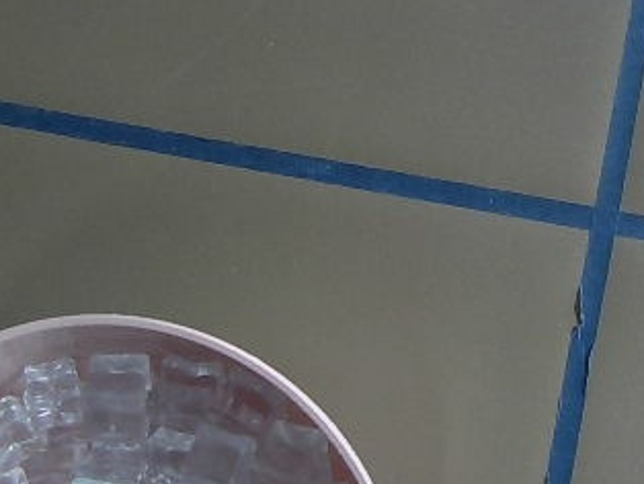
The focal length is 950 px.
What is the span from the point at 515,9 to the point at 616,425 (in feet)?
0.58

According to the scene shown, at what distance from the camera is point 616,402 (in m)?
0.38

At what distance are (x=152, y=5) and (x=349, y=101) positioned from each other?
0.318ft

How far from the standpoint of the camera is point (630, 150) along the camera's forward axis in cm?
38.1

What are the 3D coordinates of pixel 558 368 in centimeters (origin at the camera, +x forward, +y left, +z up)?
(38.4, -9.7, -5.2)

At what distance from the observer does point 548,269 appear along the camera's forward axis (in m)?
0.39

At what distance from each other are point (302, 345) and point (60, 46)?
0.17 m

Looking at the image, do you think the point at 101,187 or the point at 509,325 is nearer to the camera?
the point at 509,325

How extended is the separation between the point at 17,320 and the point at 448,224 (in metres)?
0.19

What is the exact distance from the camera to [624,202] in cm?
38.1

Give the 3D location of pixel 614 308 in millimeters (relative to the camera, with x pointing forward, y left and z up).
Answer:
(381, -120, -28)

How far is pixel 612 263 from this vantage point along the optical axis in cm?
38.1

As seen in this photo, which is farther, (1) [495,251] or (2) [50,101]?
(2) [50,101]

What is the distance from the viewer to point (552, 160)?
387 millimetres

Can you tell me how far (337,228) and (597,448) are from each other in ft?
0.46

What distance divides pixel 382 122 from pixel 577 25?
9.2 cm

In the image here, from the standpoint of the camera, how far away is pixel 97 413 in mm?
364

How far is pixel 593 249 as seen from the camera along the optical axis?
1.256 feet

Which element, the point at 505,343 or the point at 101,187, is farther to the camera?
the point at 101,187

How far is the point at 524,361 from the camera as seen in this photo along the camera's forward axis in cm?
38.6

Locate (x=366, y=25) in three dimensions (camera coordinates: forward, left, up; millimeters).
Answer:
(402, -19, 93)
